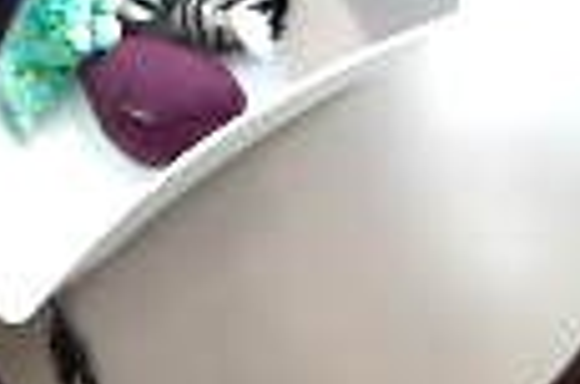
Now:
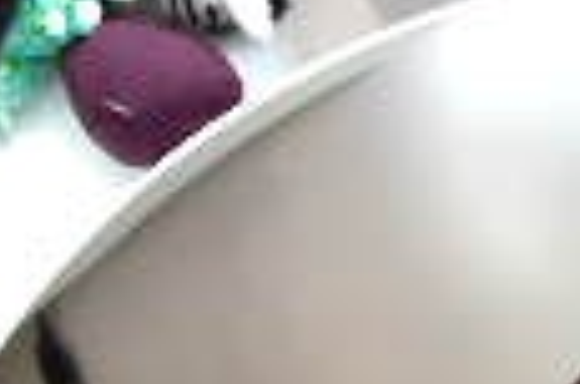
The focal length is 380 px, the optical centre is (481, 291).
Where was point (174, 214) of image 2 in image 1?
[183, 212]
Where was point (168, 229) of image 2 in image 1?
[176, 230]
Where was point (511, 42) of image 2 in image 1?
[488, 57]
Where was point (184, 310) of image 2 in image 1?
[188, 305]
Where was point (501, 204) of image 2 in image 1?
[481, 206]
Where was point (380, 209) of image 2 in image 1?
[369, 211]
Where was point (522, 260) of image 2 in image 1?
[502, 258]
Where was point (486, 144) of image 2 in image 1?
[466, 150]
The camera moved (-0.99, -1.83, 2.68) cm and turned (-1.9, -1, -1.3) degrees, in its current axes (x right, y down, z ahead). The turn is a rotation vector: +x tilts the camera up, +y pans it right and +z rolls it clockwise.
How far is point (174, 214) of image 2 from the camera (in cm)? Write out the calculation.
Match in image 1: (183, 212)
Lens distortion: too large to triangulate
Depth by eye ~ 23.0 cm
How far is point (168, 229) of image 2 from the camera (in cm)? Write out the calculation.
Match in image 1: (176, 230)
Lens distortion: too large to triangulate
Depth by eye ~ 23.0 cm
